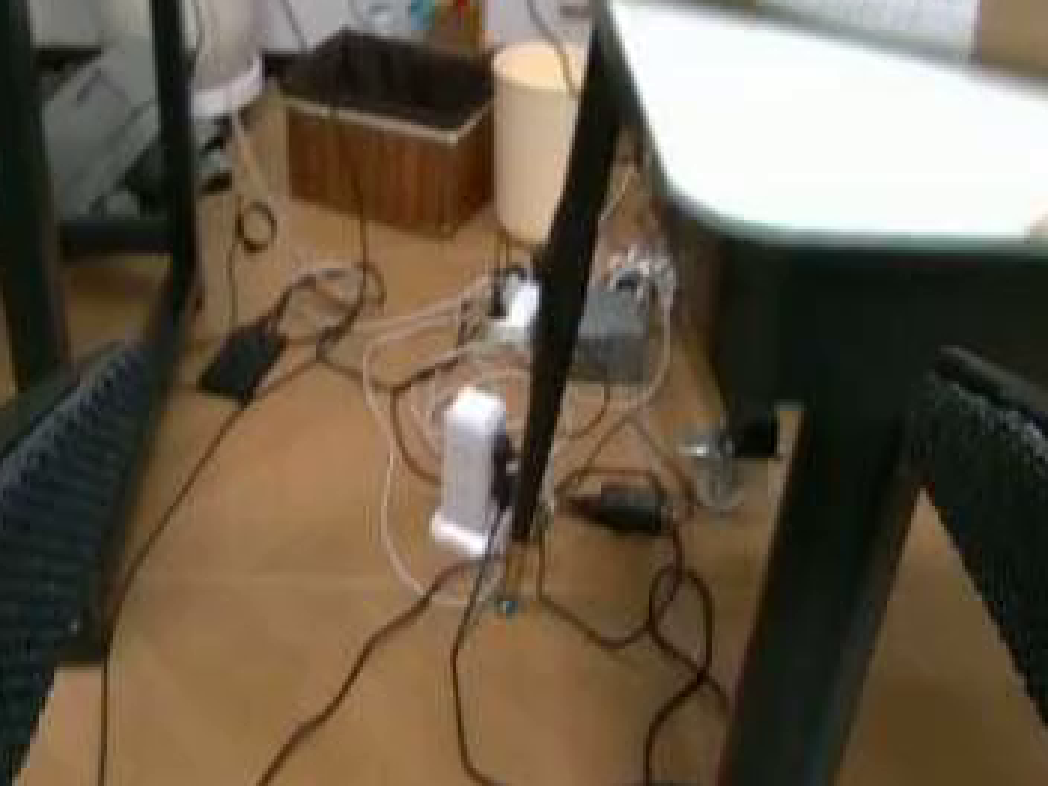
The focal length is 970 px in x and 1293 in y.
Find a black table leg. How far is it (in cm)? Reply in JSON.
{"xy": [852, 489], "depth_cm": 34.3}
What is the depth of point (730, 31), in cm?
35.5
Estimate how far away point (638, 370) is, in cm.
165.7
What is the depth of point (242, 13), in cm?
231.0
